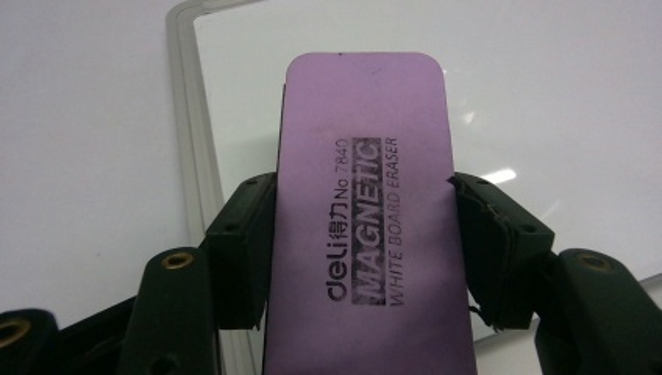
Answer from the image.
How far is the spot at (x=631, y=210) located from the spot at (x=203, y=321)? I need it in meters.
Approx. 0.184 meters
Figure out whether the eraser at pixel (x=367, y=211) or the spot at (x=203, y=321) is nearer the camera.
The spot at (x=203, y=321)
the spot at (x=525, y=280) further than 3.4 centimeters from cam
Yes
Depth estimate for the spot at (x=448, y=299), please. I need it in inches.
Approx. 3.0 inches
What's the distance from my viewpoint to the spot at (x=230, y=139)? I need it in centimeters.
Approx. 17.9 centimeters
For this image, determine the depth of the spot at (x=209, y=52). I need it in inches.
Approx. 8.3 inches
